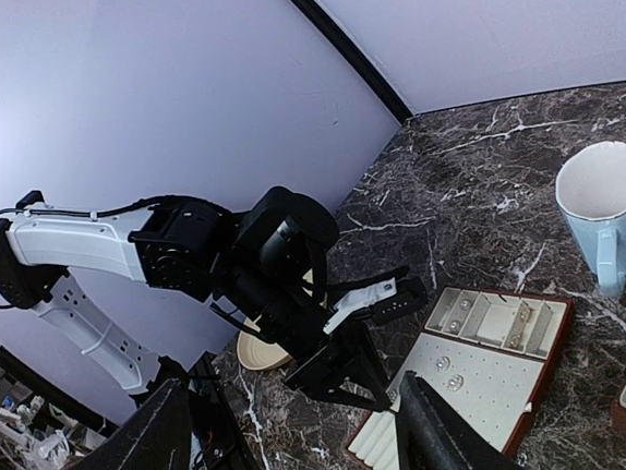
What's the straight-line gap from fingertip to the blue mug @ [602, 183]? Distance is 11.9 in.
